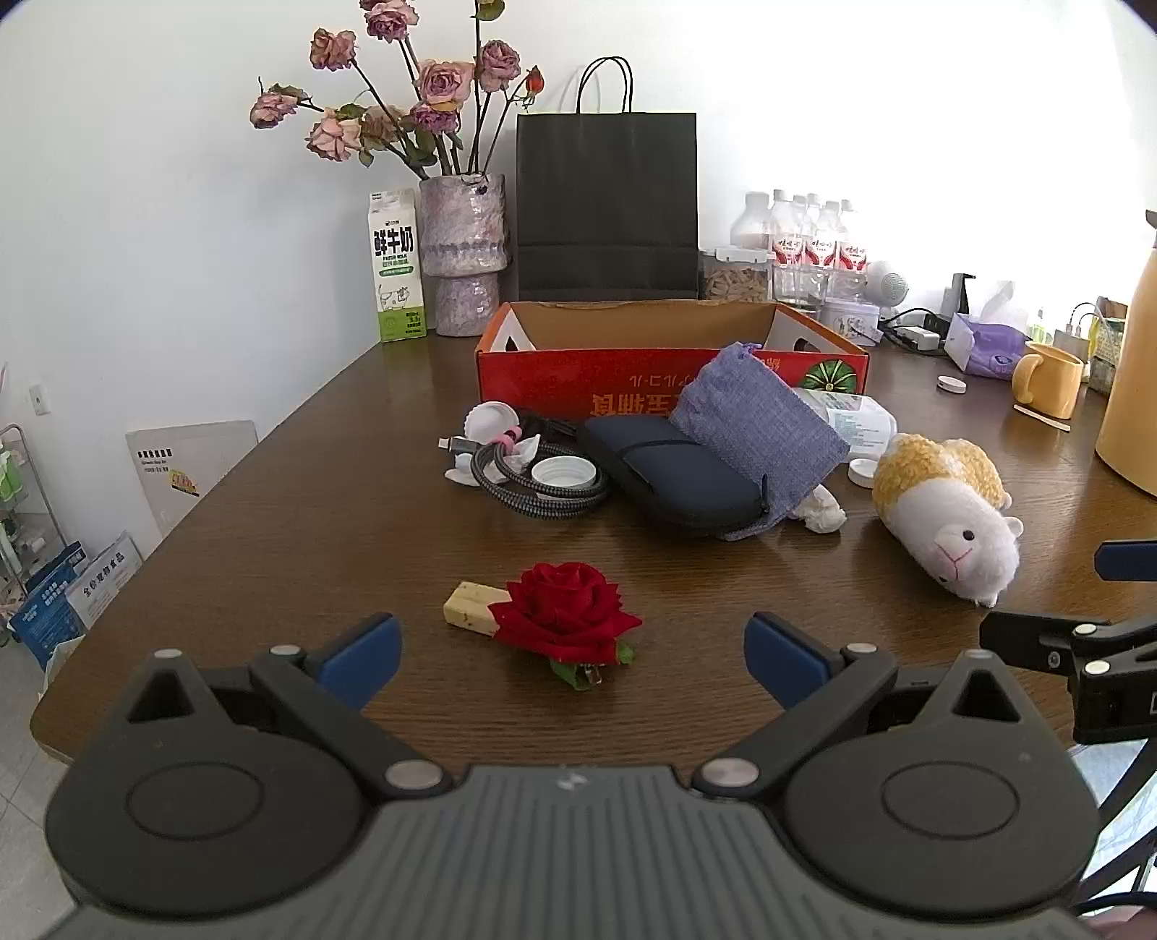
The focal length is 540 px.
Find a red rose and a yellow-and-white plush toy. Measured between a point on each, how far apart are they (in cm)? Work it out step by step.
Red rose: at (564, 612), depth ~ 21.5 cm
Yellow-and-white plush toy: at (938, 497), depth ~ 24.6 cm
Difference across the image ~ 20.7 cm
Depth difference = 24.6 - 21.5 = 3.1 cm
Distance = sqrt(difference across the image**2 + depth difference**2) = sqrt(20.7**2 + 3.1**2) = 20.9 cm
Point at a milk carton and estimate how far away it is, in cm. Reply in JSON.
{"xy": [391, 210], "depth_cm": 69.1}
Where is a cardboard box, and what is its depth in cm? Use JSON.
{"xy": [556, 360], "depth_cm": 40.3}
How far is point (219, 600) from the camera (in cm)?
26.1
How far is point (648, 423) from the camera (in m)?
0.368
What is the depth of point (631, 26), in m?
0.618
